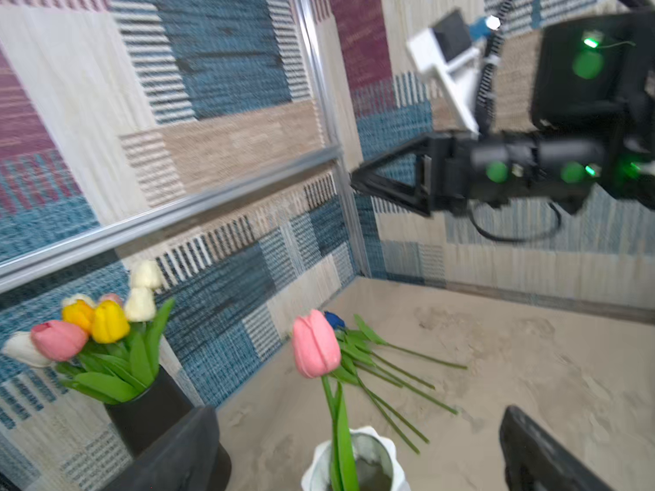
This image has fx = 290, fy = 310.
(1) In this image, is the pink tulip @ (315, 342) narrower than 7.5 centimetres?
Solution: Yes.
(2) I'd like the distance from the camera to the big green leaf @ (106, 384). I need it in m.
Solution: Its depth is about 0.341 metres.
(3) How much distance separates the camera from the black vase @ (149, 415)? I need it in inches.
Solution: It's about 14.7 inches away.
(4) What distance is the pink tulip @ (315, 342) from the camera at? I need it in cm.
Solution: About 21.7 centimetres.
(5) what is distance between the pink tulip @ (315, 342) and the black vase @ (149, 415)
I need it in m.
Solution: My estimate is 0.309 metres.
